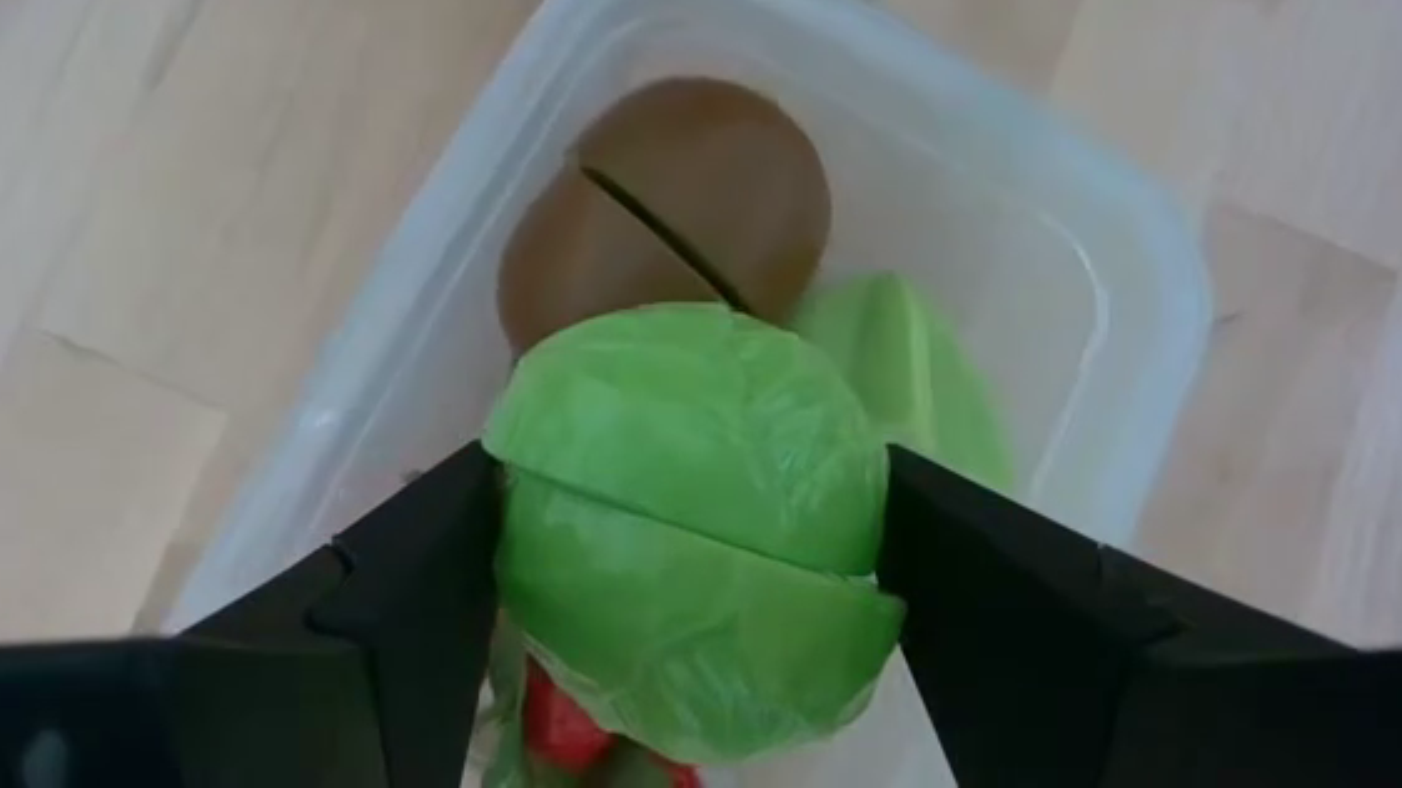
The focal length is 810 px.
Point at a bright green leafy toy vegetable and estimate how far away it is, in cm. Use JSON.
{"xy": [682, 437], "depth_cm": 8.7}
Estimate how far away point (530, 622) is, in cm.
9.0
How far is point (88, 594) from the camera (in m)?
0.16
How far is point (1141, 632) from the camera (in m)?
0.06
